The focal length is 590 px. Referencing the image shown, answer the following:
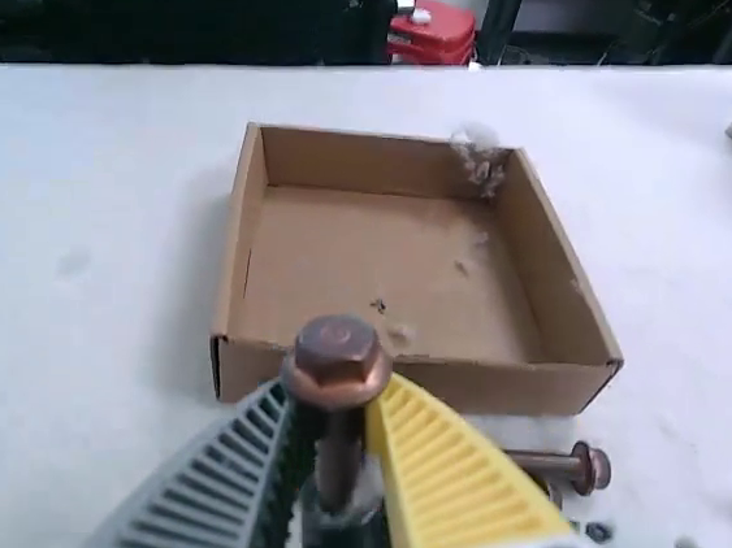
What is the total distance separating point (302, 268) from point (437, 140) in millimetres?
115

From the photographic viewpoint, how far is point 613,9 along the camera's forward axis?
75.90 inches

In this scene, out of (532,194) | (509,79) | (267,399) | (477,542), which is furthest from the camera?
(509,79)

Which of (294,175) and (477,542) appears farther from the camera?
(294,175)

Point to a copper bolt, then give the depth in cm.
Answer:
(336,356), 10.7 cm

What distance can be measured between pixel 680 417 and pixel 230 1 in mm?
627

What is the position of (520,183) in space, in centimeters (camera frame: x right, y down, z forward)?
(9.1, -5.3, 34.4)

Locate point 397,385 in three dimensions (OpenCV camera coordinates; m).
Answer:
(0.006, 0.021, 0.114)

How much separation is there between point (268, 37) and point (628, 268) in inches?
20.66

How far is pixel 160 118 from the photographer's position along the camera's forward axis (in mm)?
399

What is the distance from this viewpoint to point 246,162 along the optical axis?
0.30 m

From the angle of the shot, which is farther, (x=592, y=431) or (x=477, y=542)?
(x=592, y=431)

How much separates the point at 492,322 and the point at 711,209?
25.8 cm

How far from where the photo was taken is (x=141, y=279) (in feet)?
0.94

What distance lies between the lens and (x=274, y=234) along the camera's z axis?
32.3 centimetres

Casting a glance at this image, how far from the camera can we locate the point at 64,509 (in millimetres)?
202

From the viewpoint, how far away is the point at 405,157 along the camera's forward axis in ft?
1.15

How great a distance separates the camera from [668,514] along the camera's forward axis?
9.64 inches
